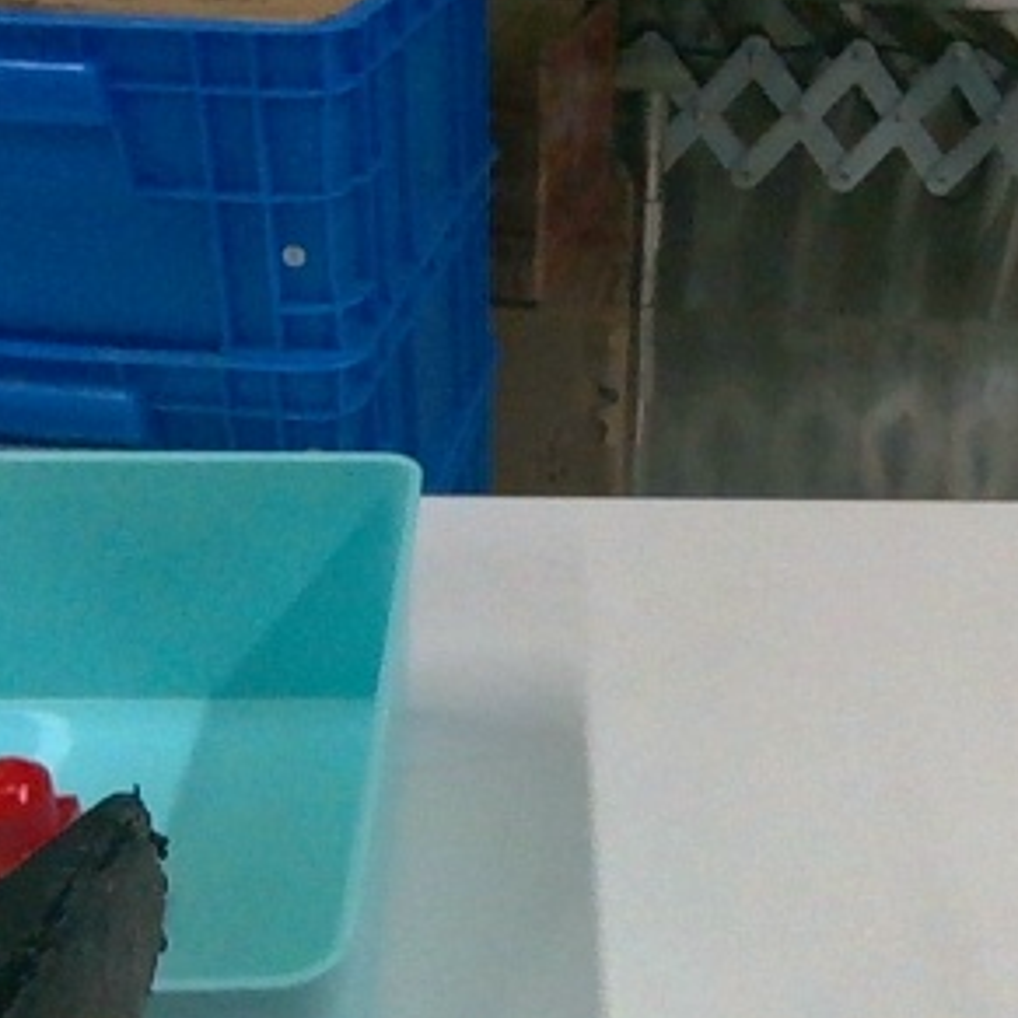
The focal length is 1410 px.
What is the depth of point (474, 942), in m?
0.433
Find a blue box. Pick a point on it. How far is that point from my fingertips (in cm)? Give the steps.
Where the fingertips would meet: at (740, 862), depth: about 10.1 cm
Blue box: at (71, 180), depth: about 65.0 cm
Forward = object depth - fingertip depth = 65.0 - 10.1 = 54.9 cm
Right of the fingertips: about -26.2 cm
Down from the fingertips: about -19.4 cm
Total distance = sqrt(forward^2 + right^2 + down^2) = sqrt(54.9^2 + (-26.2)^2 + (-19.4)^2) = 63.8 cm
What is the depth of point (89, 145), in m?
0.639
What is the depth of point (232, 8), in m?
0.692
